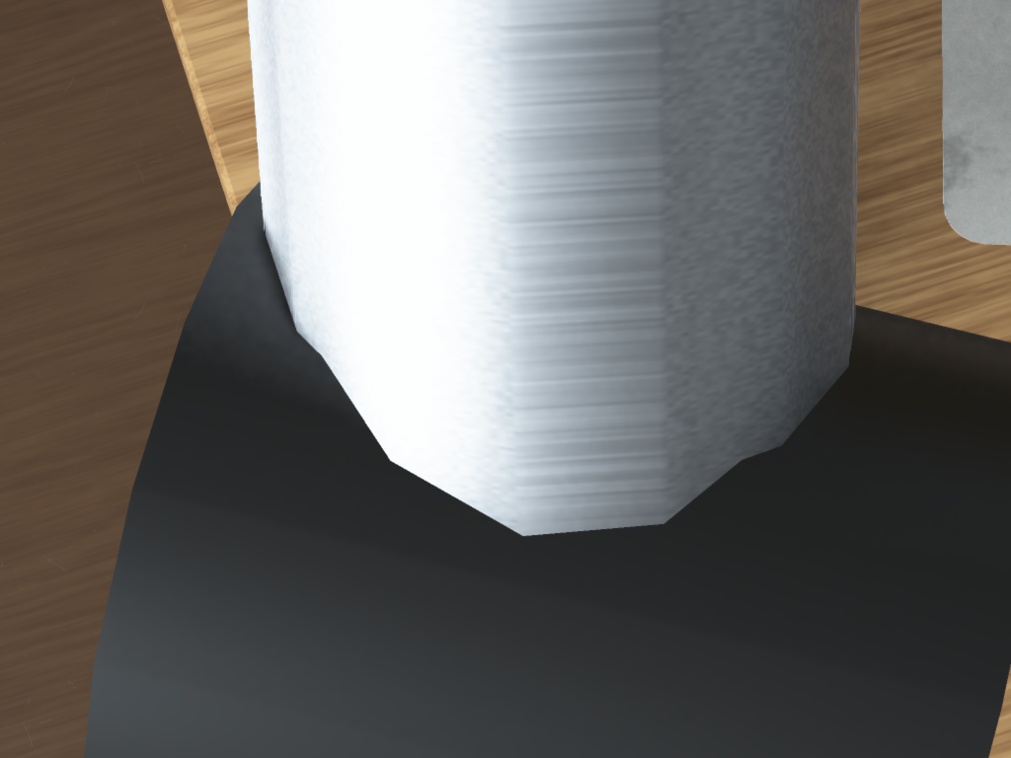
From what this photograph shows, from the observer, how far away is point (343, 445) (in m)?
0.291

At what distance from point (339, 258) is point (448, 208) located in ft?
0.051

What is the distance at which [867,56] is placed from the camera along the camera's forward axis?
2.900 ft

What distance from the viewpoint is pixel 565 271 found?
27.7 centimetres

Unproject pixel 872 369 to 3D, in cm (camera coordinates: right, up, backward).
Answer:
(3.8, 0.1, -30.2)

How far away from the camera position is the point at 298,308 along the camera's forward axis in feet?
0.966

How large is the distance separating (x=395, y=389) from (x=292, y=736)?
37 millimetres

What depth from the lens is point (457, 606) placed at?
0.941ft

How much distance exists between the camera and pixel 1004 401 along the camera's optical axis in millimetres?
301

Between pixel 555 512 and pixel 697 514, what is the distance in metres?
0.014

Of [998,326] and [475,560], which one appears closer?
[475,560]

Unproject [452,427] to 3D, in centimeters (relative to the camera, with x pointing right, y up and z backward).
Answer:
(-0.5, -0.5, -28.6)

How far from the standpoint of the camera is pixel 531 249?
27.5 cm

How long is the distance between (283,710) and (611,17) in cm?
7.8

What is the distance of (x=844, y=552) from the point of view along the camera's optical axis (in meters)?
0.287

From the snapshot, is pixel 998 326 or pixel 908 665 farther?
pixel 998 326

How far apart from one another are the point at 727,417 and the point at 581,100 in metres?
0.038

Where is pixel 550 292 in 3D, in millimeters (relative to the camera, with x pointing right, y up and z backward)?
(4, 8, -277)

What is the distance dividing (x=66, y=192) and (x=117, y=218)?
3.6cm

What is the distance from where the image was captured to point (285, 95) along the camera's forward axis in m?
0.285
